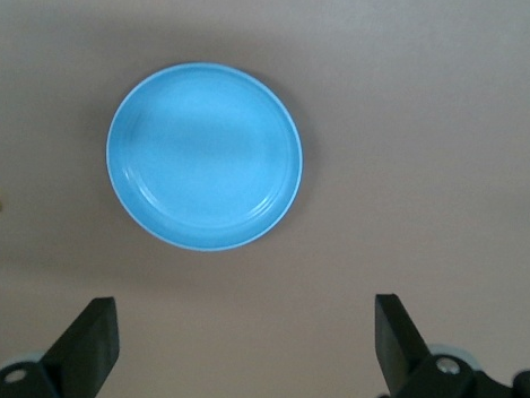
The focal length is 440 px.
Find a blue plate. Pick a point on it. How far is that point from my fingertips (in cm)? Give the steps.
Where the fingertips would meet: at (247, 301), depth: about 16.4 cm
Blue plate: at (207, 162), depth: about 46.1 cm
Ahead = object depth - fingertip depth = 46.1 - 16.4 = 29.7 cm
Right of the fingertips: about -6.1 cm
Down from the fingertips: about -3.8 cm
Distance = sqrt(ahead^2 + right^2 + down^2) = sqrt(29.7^2 + (-6.1)^2 + (-3.8)^2) = 30.6 cm
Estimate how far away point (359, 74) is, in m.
0.44
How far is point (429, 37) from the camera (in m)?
0.43
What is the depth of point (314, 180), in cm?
46.8
